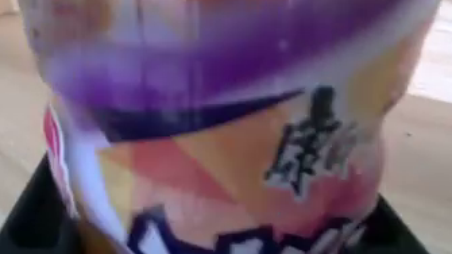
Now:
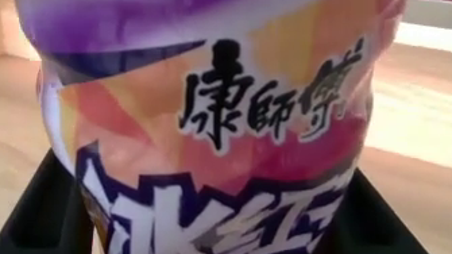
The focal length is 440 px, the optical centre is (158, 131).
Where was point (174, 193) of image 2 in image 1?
moved
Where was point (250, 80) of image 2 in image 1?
moved
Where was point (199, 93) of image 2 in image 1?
moved
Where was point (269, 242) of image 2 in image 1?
on the gripper
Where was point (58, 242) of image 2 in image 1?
on the gripper
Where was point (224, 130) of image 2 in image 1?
moved
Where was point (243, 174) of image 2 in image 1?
moved
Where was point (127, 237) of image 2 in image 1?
on the gripper
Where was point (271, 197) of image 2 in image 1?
on the gripper
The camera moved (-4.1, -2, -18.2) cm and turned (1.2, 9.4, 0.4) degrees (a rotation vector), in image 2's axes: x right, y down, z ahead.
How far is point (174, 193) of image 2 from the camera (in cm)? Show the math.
In image 1: it moved, so can't triangulate
Estimated depth ≈ 7.0 cm
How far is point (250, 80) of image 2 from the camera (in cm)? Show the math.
In image 1: it moved, so can't triangulate
Estimated depth ≈ 6.0 cm
